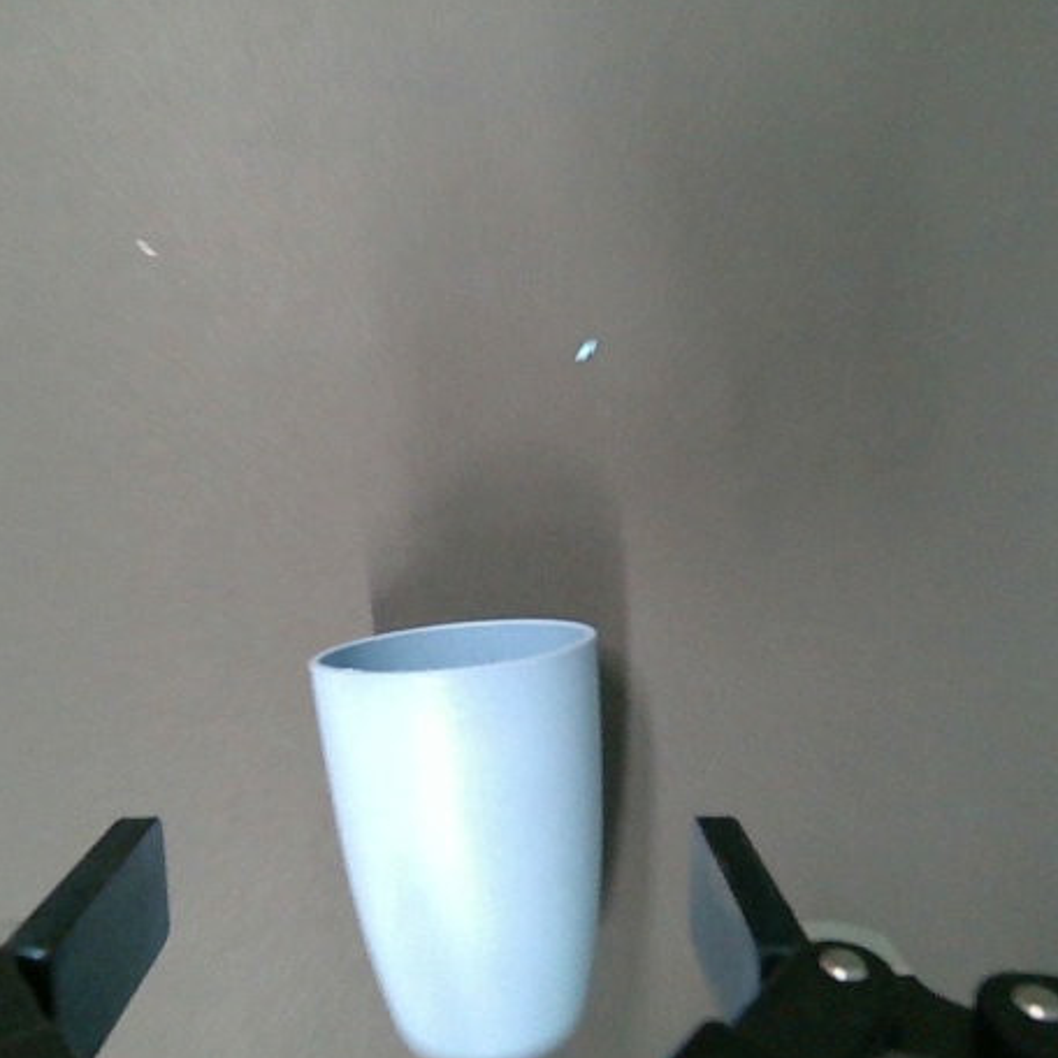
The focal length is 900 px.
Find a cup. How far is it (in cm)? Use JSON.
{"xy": [460, 743], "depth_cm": 21.7}
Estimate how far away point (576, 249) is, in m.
0.291
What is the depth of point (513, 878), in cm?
22.7
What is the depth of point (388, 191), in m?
0.296
